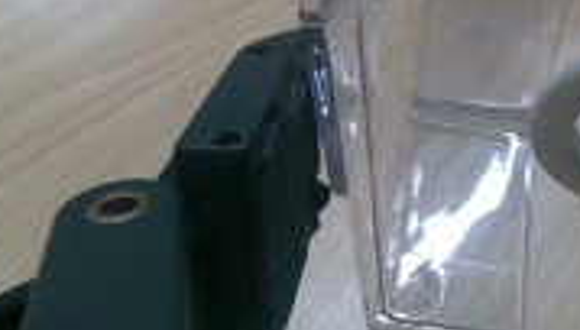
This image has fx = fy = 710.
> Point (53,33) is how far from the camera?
269 millimetres
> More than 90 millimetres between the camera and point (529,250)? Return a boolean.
true
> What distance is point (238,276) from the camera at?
86 millimetres
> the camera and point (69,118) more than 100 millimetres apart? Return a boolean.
true
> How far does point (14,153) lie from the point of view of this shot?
244 millimetres
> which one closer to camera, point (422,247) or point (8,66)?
point (422,247)
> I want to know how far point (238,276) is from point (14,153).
177 millimetres
